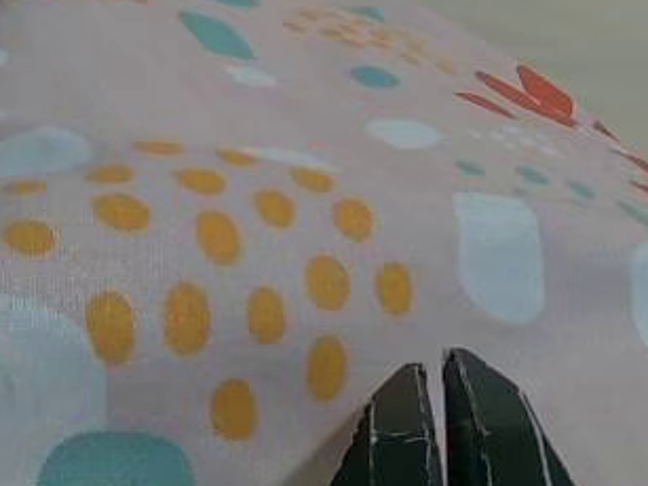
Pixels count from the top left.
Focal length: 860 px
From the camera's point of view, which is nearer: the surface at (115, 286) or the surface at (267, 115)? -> The surface at (115, 286)
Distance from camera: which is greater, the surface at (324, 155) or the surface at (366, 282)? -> The surface at (324, 155)
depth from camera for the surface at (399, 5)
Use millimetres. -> Approx. 321 millimeters
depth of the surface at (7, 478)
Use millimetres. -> Approx. 92 millimeters
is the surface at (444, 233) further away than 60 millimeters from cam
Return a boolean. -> True
